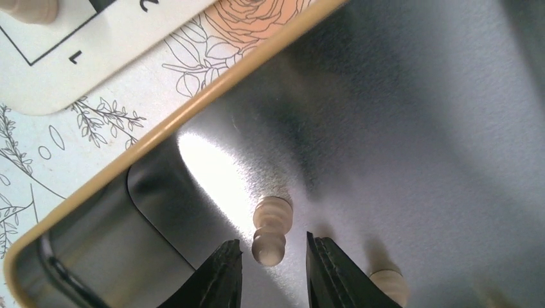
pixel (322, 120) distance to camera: 103 mm
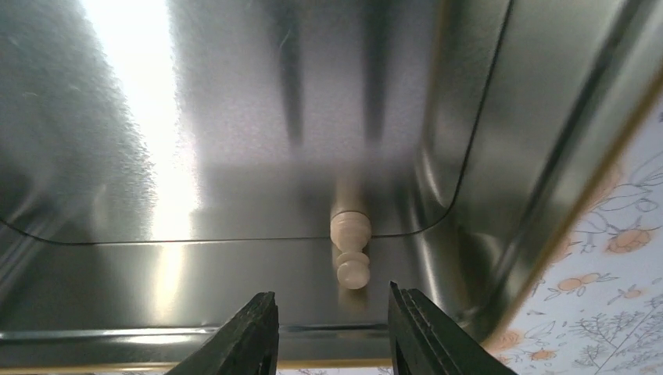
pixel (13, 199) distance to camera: 134 mm
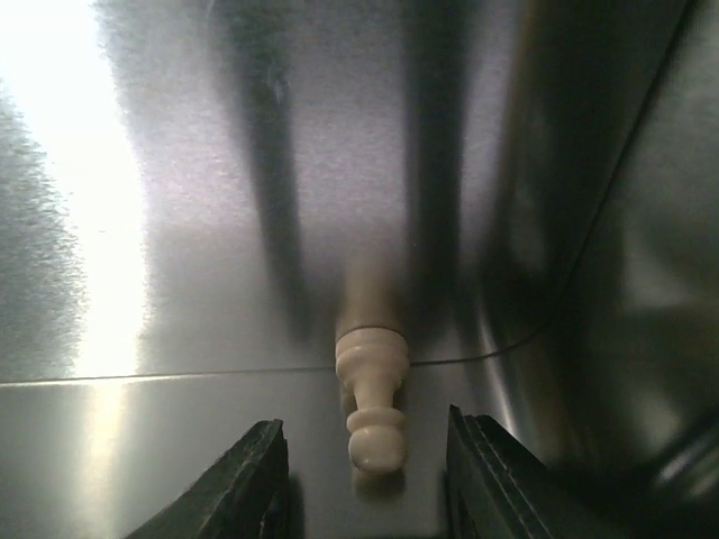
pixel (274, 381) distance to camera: 113 mm
